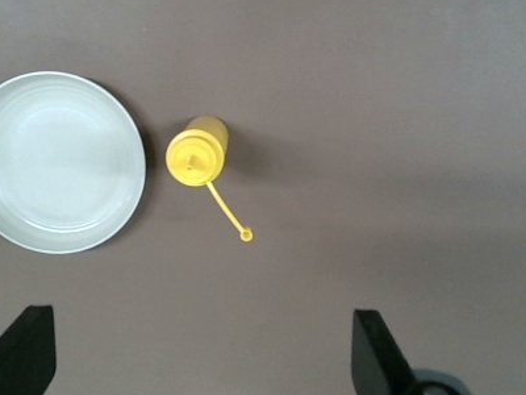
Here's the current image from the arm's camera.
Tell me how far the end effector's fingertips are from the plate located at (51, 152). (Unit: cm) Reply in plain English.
The Euclidean distance from the gripper fingertips to the plate located at (51, 152) is 44.1 cm.
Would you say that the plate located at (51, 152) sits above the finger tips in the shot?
Yes.
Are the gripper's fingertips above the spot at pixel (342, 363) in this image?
Yes.
